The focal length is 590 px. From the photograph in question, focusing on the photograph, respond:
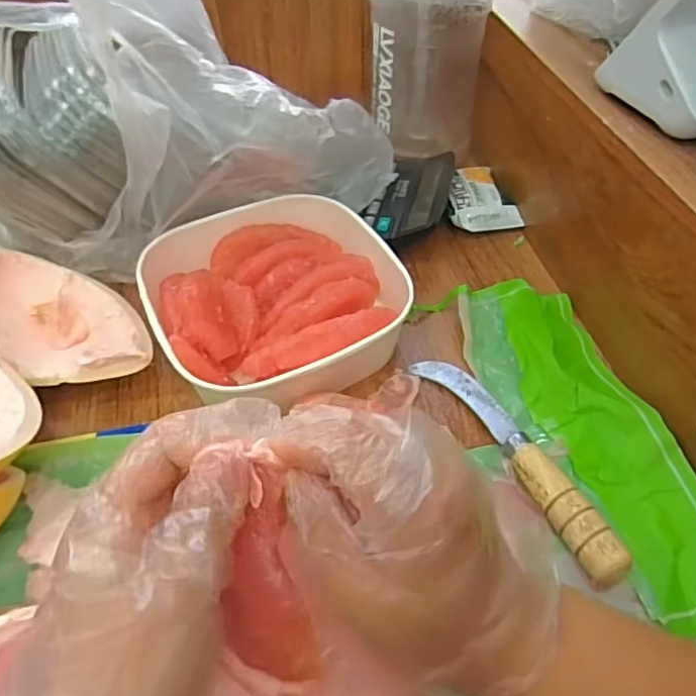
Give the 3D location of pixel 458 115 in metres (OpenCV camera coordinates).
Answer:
(0.108, -0.228, 0.550)

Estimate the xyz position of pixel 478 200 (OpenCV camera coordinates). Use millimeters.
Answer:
(119, -135, 520)

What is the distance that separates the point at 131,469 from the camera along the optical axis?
8.73 inches

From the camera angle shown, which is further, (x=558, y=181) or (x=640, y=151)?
(x=558, y=181)

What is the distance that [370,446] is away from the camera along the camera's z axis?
0.677 ft

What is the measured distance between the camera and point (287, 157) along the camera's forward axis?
410 millimetres

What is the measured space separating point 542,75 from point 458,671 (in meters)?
0.406

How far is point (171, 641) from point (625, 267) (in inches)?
13.20

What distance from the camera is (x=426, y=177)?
0.528m

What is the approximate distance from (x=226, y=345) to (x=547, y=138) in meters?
0.292

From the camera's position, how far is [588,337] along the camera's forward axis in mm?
433

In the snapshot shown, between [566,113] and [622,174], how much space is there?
0.082 metres

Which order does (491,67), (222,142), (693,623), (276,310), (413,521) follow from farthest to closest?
1. (491,67)
2. (276,310)
3. (222,142)
4. (693,623)
5. (413,521)

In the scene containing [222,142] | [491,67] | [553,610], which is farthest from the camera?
[491,67]

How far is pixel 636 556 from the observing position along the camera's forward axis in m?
0.336

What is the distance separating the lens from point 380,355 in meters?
0.438

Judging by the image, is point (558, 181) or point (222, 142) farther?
point (558, 181)

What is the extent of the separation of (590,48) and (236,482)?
43.0 centimetres

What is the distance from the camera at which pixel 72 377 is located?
394 millimetres

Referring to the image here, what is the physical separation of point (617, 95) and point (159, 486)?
36.6 cm

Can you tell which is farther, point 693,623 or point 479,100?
point 479,100

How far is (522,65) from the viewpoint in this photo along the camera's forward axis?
0.457 m

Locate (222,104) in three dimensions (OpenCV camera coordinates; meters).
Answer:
(-0.075, -0.148, 0.354)
